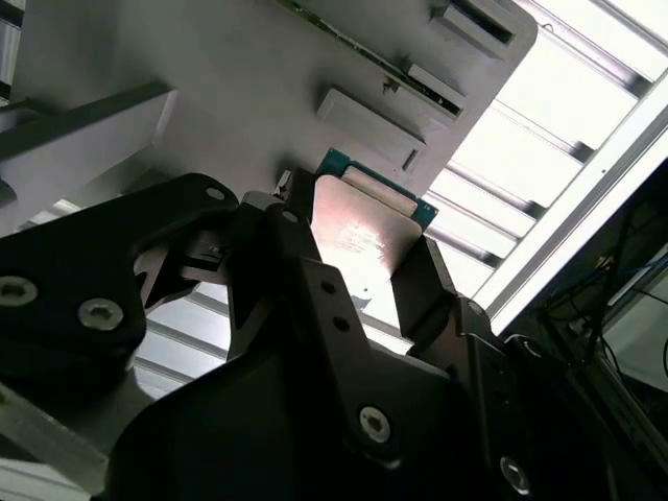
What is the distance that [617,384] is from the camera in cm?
99.2

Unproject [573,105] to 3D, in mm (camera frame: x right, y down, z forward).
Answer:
(127, -74, 216)

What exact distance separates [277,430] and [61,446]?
0.104 ft

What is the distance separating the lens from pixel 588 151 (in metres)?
0.23

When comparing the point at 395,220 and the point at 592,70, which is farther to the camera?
the point at 592,70

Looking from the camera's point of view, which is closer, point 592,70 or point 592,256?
point 592,70

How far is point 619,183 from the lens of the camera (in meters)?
0.23

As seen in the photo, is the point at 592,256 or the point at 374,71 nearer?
the point at 374,71

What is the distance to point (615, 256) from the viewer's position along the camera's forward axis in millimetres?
1076

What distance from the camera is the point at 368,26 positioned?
194 mm

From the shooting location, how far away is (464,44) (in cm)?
19.6

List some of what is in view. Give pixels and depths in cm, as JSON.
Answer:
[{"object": "cpu", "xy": [360, 235], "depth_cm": 15.6}]

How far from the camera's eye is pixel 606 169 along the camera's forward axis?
0.23 m

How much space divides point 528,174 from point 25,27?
0.893ft

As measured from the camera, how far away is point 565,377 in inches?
4.21

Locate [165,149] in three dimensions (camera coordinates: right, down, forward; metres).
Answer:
(-0.092, -0.053, 0.226)

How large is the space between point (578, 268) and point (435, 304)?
1265mm

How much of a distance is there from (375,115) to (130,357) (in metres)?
0.17
